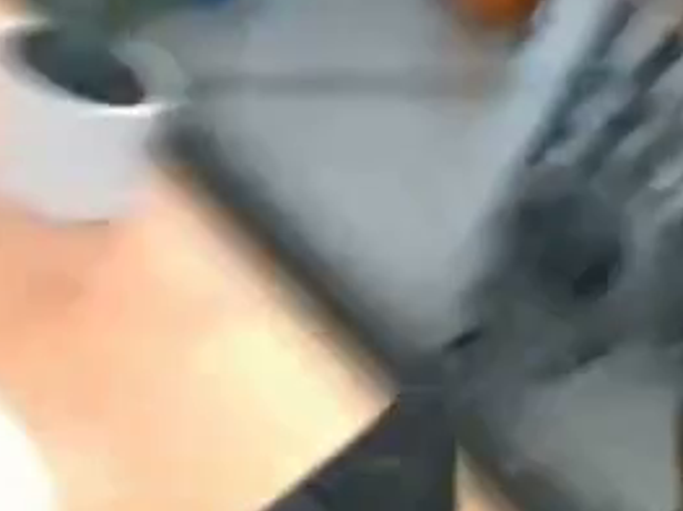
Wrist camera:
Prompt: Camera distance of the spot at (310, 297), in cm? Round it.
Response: I'd estimate 52 cm.

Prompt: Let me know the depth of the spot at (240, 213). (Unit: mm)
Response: 552 mm or so.

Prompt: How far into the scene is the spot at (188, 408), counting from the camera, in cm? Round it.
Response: 42 cm or so.

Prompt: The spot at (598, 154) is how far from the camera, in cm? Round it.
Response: Roughly 292 cm.

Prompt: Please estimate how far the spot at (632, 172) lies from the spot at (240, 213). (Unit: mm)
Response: I'd say 2487 mm.

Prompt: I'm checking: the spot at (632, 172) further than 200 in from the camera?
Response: nope

